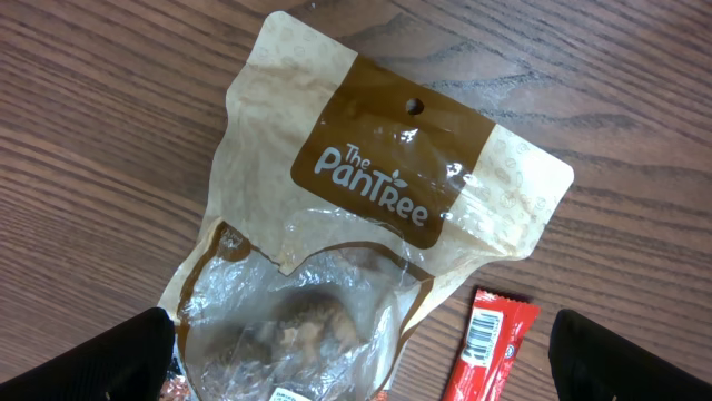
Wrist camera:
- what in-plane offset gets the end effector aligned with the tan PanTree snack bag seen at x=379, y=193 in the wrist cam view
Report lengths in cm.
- 1.1 centimetres to the right, 0.7 centimetres up.
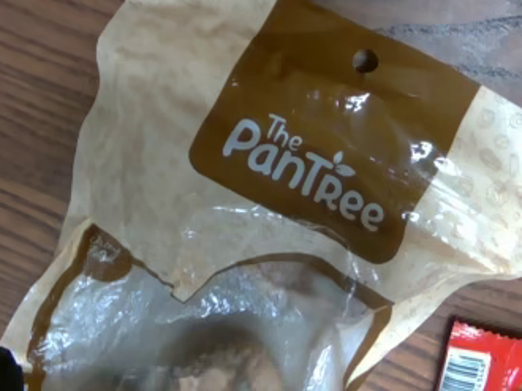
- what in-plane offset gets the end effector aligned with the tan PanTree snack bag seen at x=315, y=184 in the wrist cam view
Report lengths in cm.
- 1.1 centimetres to the right, 0.7 centimetres up.
